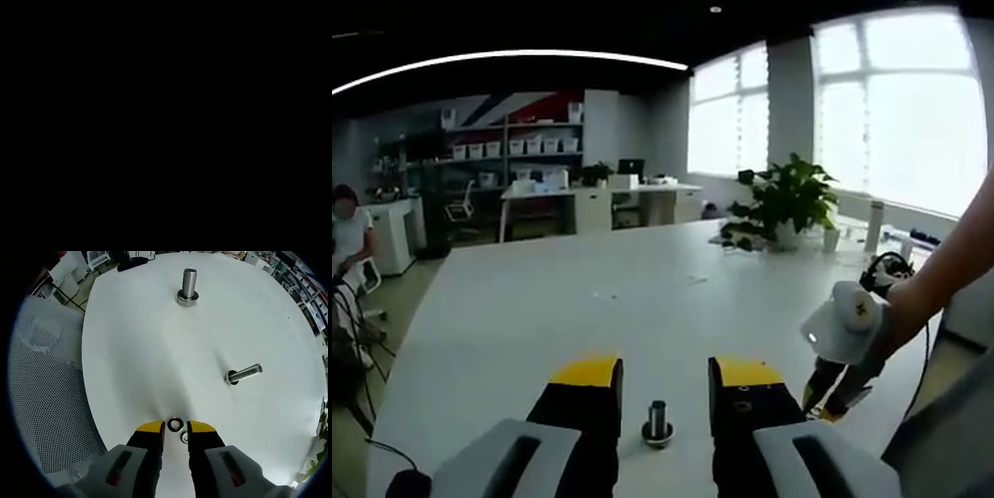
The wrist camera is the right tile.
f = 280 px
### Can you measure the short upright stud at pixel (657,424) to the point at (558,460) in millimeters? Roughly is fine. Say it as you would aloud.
Two hundred fifty-nine millimetres.

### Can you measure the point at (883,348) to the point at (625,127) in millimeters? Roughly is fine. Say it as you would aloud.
Six thousand eight hundred five millimetres.

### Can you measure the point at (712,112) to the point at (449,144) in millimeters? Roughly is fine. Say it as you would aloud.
Five thousand four hundred seventy-one millimetres.

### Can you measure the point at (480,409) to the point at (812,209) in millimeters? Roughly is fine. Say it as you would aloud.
One thousand one hundred one millimetres.

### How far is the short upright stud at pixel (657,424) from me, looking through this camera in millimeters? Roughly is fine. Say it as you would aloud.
Two hundred sixty-eight millimetres.

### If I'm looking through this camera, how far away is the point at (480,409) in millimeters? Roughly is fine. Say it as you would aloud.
Two hundred eighty-one millimetres.

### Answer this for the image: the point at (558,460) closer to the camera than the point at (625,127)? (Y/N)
Y.

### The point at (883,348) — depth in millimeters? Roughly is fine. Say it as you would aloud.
Two hundred three millimetres.

